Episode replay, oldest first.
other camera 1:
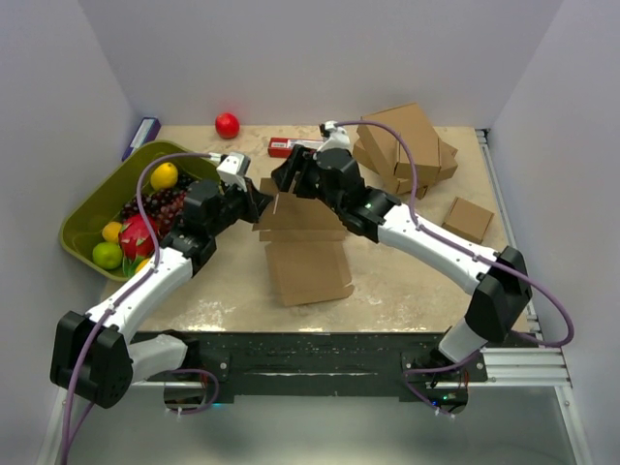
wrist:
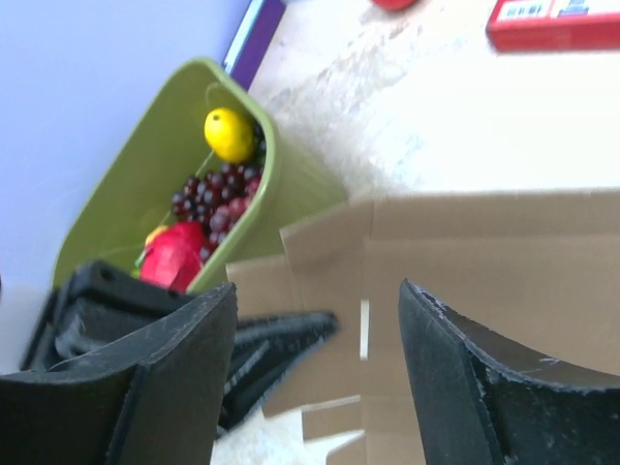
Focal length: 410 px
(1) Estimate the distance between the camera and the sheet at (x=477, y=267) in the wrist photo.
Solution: 18.8 centimeters
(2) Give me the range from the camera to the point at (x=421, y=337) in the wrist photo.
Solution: 11.5 centimeters
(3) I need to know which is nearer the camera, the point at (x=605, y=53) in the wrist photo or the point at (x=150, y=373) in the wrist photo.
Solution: the point at (x=150, y=373) in the wrist photo
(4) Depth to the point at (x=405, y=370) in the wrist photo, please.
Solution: 23.7 centimeters
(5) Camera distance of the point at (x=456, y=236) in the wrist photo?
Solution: 18.0 centimeters
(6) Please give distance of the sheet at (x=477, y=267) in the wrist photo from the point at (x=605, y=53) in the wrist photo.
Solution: 31.2 centimeters
